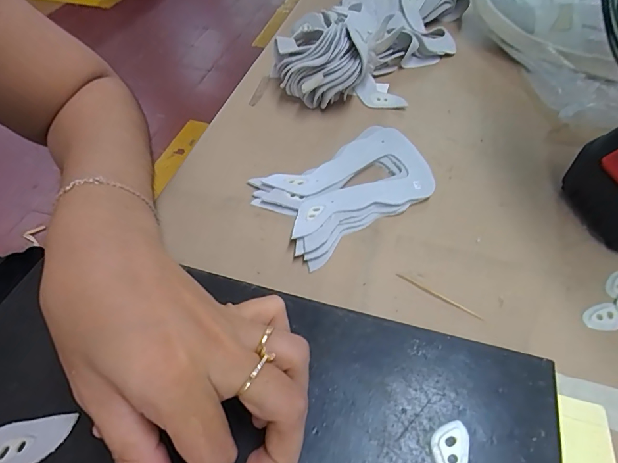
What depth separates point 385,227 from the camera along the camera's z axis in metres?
0.286

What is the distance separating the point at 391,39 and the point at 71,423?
1.388 ft

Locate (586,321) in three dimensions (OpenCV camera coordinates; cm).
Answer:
(17.5, 5.7, 24.0)

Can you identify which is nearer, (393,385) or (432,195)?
(393,385)

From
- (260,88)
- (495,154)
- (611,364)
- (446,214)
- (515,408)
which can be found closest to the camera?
(515,408)

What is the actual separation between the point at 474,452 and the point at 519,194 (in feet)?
0.700

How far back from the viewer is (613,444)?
0.198 meters

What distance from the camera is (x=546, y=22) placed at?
396 mm

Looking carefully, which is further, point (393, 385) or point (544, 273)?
point (544, 273)

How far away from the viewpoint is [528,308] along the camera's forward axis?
9.83 inches

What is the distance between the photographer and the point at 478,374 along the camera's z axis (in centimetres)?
19.8

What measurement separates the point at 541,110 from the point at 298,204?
0.864 feet

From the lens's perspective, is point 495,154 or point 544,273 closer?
point 544,273

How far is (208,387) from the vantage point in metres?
0.148

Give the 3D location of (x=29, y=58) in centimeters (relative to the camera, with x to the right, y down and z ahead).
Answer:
(-17.7, -11.0, 24.2)

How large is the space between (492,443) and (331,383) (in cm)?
7.9

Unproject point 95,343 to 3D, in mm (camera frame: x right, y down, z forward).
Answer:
(-79, 41, 140)

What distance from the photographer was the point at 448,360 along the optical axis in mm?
203

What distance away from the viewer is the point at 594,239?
280 mm

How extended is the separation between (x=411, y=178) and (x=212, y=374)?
219 mm

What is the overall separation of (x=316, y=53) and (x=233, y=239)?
0.181 meters

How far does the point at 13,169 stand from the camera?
4.262ft

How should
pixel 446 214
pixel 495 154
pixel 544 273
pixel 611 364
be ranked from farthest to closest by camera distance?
pixel 495 154 > pixel 446 214 > pixel 544 273 > pixel 611 364
